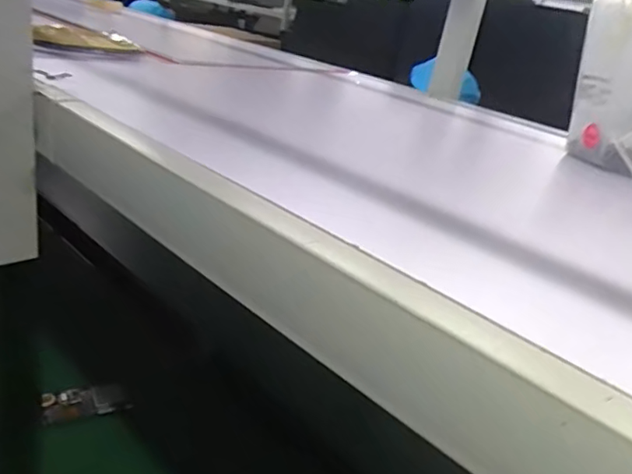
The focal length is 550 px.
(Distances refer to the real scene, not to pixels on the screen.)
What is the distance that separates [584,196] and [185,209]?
1.476ft

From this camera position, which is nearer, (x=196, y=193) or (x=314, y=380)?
(x=196, y=193)

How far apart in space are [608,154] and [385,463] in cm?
46.7

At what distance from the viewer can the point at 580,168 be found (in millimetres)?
603

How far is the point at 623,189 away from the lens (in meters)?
0.542

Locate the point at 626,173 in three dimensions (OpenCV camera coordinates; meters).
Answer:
(0.304, -0.062, 0.541)

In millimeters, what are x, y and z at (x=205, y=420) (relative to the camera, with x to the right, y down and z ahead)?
(-161, 268, 809)

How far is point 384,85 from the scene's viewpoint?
3.339 ft

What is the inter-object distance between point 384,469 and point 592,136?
0.483 metres

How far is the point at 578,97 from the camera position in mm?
615

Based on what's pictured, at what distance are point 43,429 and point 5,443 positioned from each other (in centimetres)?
4.4

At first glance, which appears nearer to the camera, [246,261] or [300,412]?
[246,261]

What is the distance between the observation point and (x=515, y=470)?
7.74 inches

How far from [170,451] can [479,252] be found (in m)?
0.632

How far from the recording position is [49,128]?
0.436 meters

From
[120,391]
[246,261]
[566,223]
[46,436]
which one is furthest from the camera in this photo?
[120,391]

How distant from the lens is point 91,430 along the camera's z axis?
75.5 centimetres

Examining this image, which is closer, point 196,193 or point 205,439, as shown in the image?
point 196,193

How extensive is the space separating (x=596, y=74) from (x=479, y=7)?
33.5cm

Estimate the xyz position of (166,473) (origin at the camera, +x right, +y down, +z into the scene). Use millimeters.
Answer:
(-204, 323, 756)

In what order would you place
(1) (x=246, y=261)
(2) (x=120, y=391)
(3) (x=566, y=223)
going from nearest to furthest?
(1) (x=246, y=261)
(3) (x=566, y=223)
(2) (x=120, y=391)

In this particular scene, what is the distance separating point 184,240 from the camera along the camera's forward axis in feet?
1.082

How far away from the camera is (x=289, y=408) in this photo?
2.664 ft
